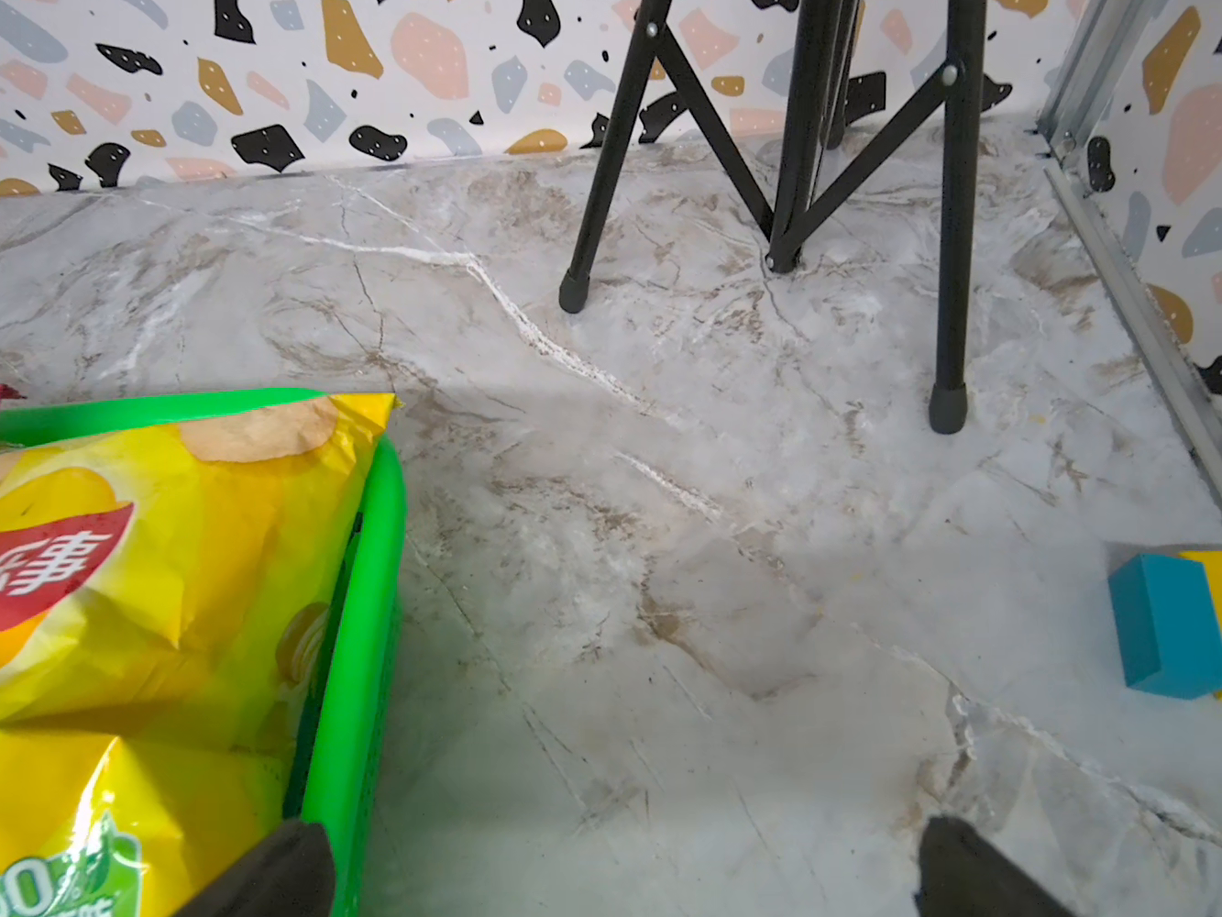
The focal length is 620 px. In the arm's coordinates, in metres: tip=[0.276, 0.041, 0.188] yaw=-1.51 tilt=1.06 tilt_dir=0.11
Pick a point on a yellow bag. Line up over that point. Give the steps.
Yellow bag: at (41, 638)
Going straight down, the gripper lands at: (671, 907)
Offset right in the picture: about -0.144 m
Offset up in the picture: about 0.045 m
Picture right, in the arm's axes = (cos(yaw), sin(yaw)) = (cos(-1.51), sin(-1.51)) = (0.061, -0.998)
Picture up, in the arm's axes = (-sin(yaw), cos(yaw)) = (0.998, 0.061)
Move = offset right * picture right + offset up * picture up = -0.144 * (0.061, -0.998) + 0.045 * (0.998, 0.061) = (0.036, 0.146) m
New position = tip + move = (0.276, 0.041) + (0.036, 0.146) = (0.312, 0.187) m
Distance to move = sqrt(0.036^2 + 0.146^2) = 0.150 m
Lined up before moving (within 0.02 m)? 0.150 >= 0.02, so no
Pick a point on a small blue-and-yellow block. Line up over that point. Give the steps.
Small blue-and-yellow block: at (1206, 621)
Going straight down, the gripper lands at: (671, 907)
Offset right in the picture: about 0.223 m
Offset up in the picture: about 0.091 m
Picture right, in the arm's axes = (cos(yaw), sin(yaw)) = (cos(-1.51), sin(-1.51)) = (0.061, -0.998)
Picture up, in the arm's axes = (-sin(yaw), cos(yaw)) = (0.998, 0.061)
Move = offset right * picture right + offset up * picture up = 0.223 * (0.061, -0.998) + 0.091 * (0.998, 0.061) = (0.104, -0.217) m
New position = tip + move = (0.276, 0.041) + (0.104, -0.217) = (0.380, -0.176) m
Distance to move = sqrt(0.104^2 + (-0.217)^2) = 0.241 m
Lined up before moving (within 0.02 m)? 0.241 >= 0.02, so no
